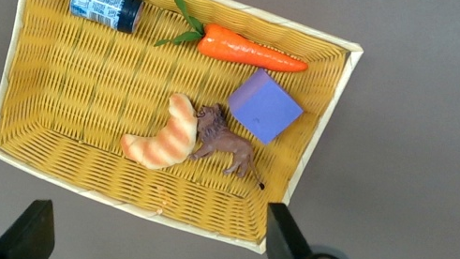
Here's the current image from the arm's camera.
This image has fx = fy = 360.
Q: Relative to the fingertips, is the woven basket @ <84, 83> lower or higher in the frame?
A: Higher.
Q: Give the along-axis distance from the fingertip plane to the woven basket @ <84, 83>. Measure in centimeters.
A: 34.0 cm.
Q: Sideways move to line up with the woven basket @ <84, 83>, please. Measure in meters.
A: Left by 0.128 m.
